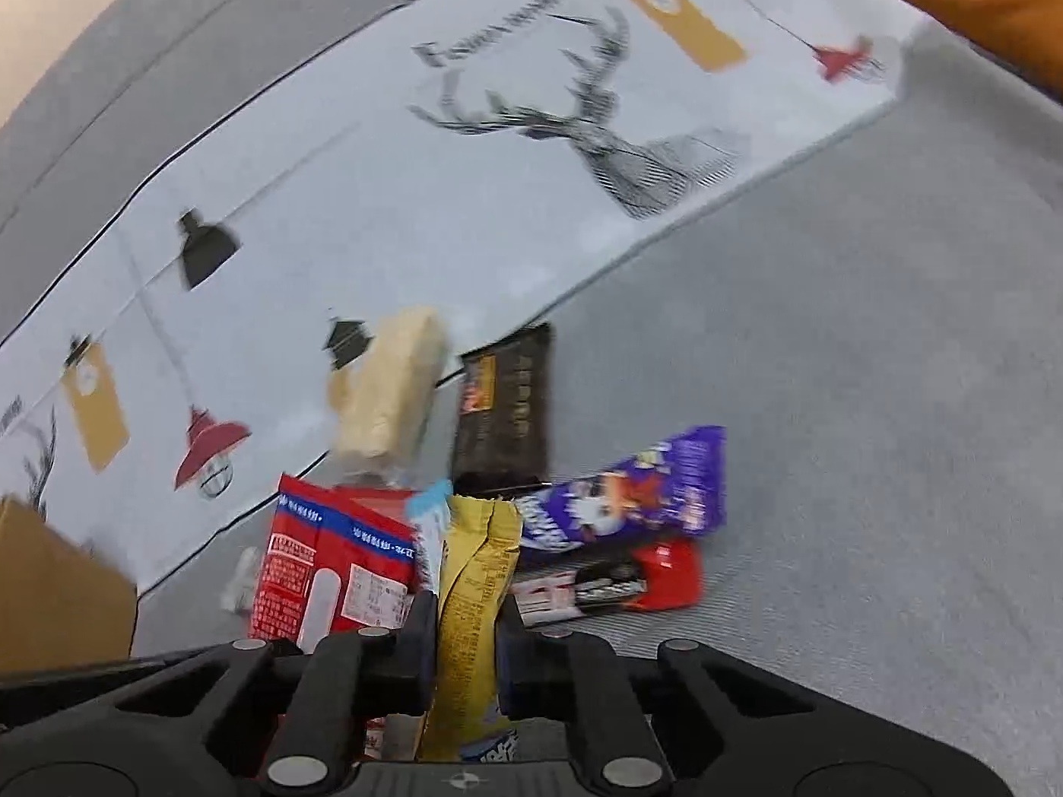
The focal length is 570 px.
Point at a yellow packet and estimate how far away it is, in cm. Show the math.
Position in the image: (481, 538)
Endpoints: (462, 745), (492, 500)
Apparent size = √((492 - 462)² + (745 - 500)²) = 247 px
Actual size ≈ 5.7 cm
Distance = focal length · actual size / apparent size = 570 · 5.7 / 247 = 13.2 cm
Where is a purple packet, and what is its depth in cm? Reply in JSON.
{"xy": [671, 486], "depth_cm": 17.7}
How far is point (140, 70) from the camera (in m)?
0.380
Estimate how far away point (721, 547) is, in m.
0.182
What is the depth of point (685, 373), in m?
0.239
